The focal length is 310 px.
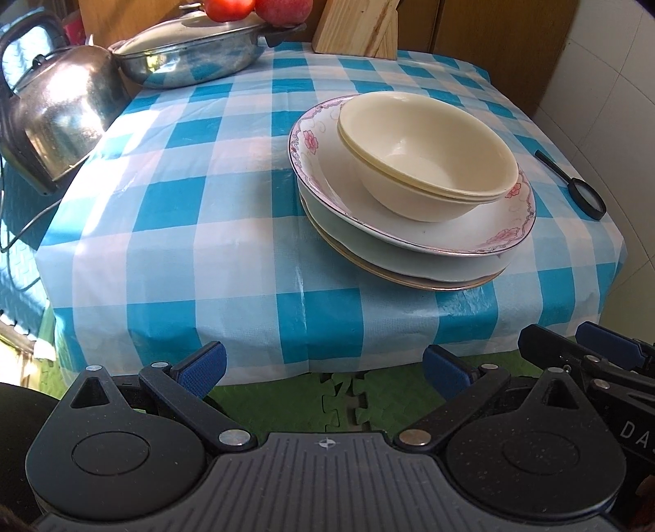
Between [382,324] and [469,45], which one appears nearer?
[382,324]

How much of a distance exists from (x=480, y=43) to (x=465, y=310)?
2.194 ft

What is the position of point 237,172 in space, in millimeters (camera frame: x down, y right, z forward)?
(-89, -76, 243)

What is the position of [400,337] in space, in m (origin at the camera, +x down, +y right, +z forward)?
(0.043, 0.052, 0.210)

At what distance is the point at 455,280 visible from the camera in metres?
0.168

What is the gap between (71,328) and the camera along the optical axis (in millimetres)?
177

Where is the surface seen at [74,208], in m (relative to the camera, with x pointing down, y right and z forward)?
(-0.065, -0.239, 0.212)

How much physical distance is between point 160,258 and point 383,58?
0.536 m

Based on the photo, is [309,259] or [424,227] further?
[309,259]

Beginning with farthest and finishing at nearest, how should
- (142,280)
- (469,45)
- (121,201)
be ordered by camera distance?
(469,45)
(121,201)
(142,280)

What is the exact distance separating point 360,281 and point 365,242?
0.045 m

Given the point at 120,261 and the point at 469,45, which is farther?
the point at 469,45

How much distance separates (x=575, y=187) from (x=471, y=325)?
258 mm

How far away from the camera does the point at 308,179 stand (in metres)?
0.168

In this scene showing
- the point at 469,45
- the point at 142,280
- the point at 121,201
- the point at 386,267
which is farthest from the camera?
the point at 469,45

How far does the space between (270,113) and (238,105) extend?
1.99 inches

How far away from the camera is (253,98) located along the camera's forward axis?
0.328 meters

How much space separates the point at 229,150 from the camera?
26.1cm

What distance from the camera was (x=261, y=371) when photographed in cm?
20.6

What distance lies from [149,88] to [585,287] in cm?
62.6

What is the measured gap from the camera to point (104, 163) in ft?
0.816

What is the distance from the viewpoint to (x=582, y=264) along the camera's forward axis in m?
0.239

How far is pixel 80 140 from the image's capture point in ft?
0.979
